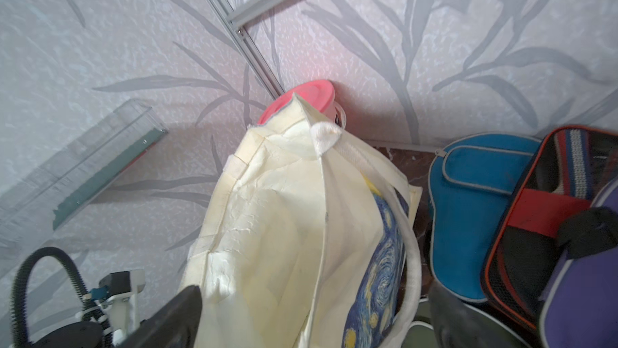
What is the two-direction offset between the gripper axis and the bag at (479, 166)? right 27.8 cm; down 8.5 cm
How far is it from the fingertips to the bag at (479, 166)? 40.6 cm
